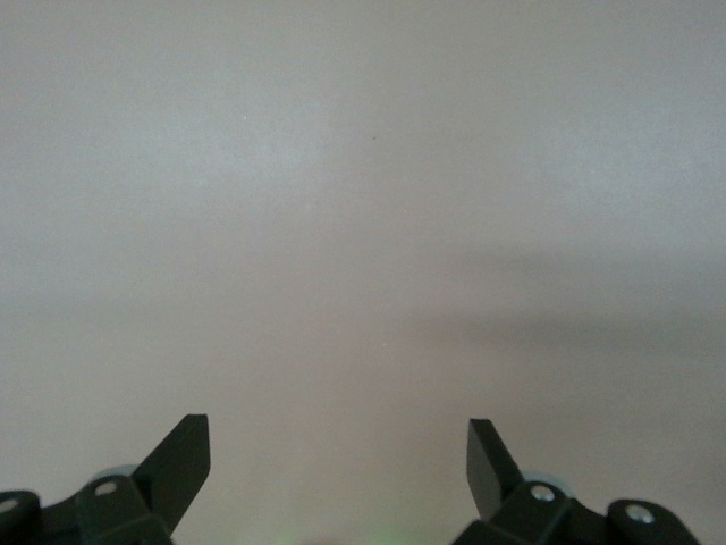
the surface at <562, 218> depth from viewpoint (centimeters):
57
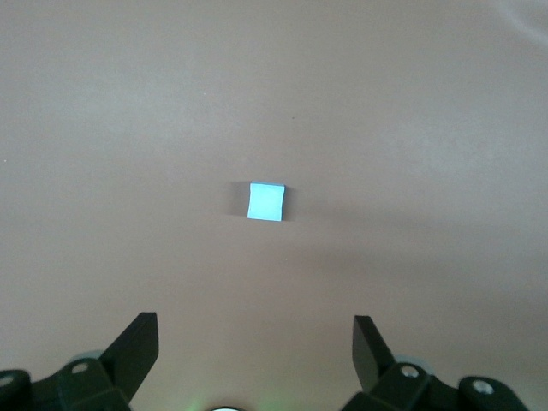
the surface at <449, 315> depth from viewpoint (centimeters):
70
